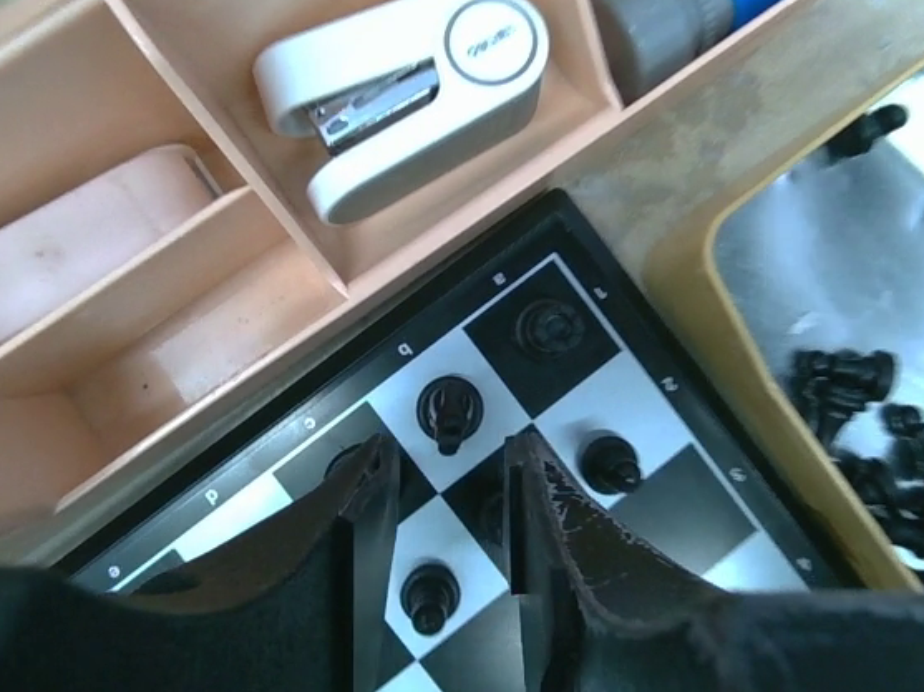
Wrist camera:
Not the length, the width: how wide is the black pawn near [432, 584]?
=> 1.5 cm
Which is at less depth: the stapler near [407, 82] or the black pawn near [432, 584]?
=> the stapler
